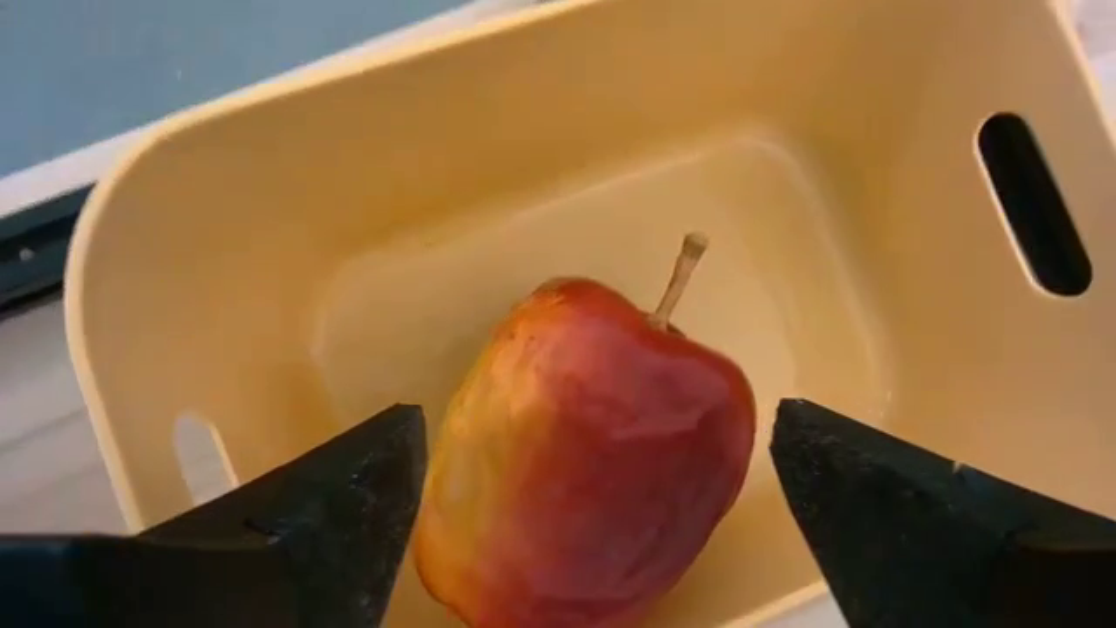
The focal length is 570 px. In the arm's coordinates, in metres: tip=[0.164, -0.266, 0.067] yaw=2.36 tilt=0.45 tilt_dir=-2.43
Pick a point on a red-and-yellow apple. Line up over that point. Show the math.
Red-and-yellow apple: pixel (585, 457)
Spot straight below the gripper: (603, 411)
Gap right in the picture ≈ -0.004 m
Gap up in the picture ≈ -0.010 m
Picture right, in the arm's axes = (cos(yaw), sin(yaw)) = (cos(2.36), sin(2.36)) = (-0.710, 0.704)
Picture up, in the arm's axes = (-sin(yaw), cos(yaw)) = (-0.704, -0.710)
Move = gap right · picture right + gap up · picture up = -0.004 · (-0.710, 0.704) + (-0.010) · (-0.704, -0.710) = (0.010, 0.004) m
Goal = tip + move = (0.164, -0.266) + (0.010, 0.004) = (0.174, -0.262) m
Distance to move = √(0.010² + 0.004²) = 0.011 m
Lined up to begin with (within 0.02 m)? 0.011 < 0.02, so yes
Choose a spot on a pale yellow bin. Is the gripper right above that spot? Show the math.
Pale yellow bin: pixel (436, 194)
Spot straight below the gripper: (603, 411)
Gap right in the picture ≈ -0.042 m
Gap up in the picture ≈ 0.058 m
Picture right, in the arm's axes = (cos(yaw), sin(yaw)) = (cos(2.36), sin(2.36)) = (-0.710, 0.704)
Picture up, in the arm's axes = (-sin(yaw), cos(yaw)) = (-0.704, -0.710)
Move = gap right · picture right + gap up · picture up = -0.042 · (-0.710, 0.704) + 0.058 · (-0.704, -0.710) = (-0.011, -0.071) m
Goal = tip + move = (0.164, -0.266) + (-0.011, -0.071) = (0.153, -0.337) m
Distance to move = √((-0.011)² + (-0.071)²) = 0.072 m
Lined up (within 0.02 m)? 0.072 ≥ 0.02, so no
